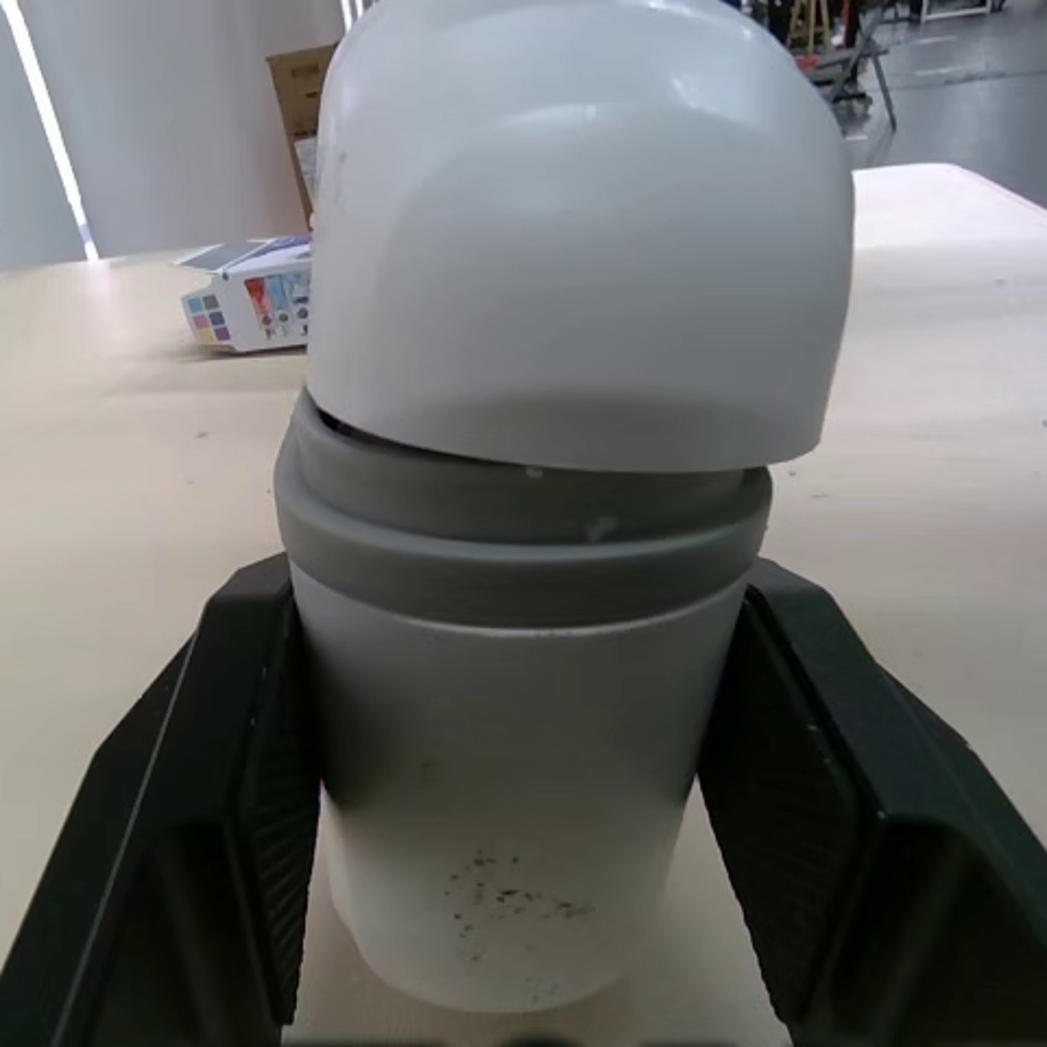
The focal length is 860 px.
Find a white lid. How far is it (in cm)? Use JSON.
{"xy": [583, 238], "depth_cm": 5.6}
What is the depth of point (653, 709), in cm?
7.1
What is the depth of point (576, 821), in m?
0.08
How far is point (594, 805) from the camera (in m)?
0.08
